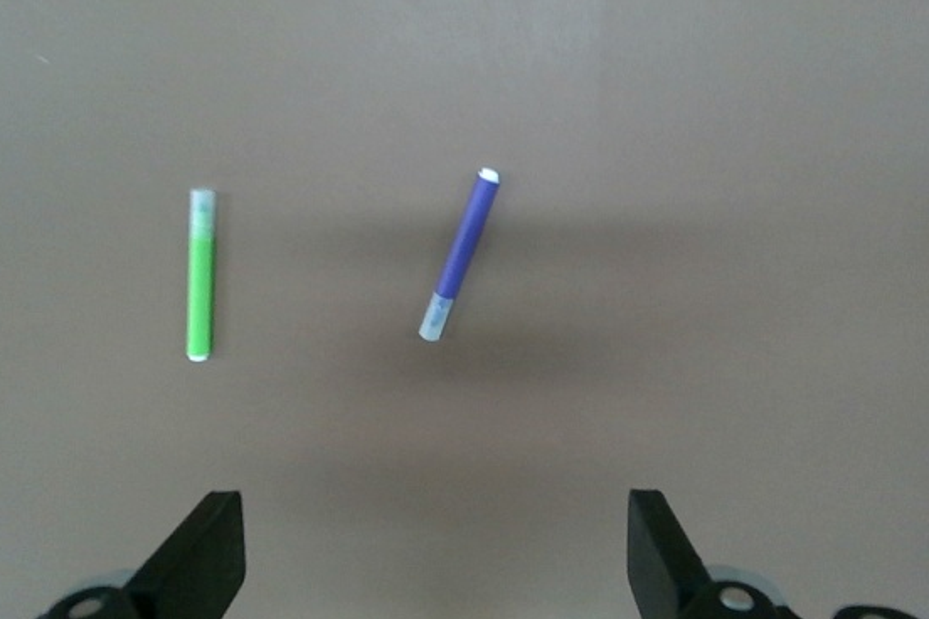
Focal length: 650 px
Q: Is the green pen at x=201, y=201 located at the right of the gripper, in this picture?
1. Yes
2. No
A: 2.
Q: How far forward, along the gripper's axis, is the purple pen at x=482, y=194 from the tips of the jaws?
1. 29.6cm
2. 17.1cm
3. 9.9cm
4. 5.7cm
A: 1.
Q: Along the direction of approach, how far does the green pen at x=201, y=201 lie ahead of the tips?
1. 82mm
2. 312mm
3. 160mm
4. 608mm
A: 2.
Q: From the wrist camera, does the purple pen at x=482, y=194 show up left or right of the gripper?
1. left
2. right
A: 2.
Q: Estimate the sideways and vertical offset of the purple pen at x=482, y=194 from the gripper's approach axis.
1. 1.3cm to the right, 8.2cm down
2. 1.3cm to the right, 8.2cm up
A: 2.
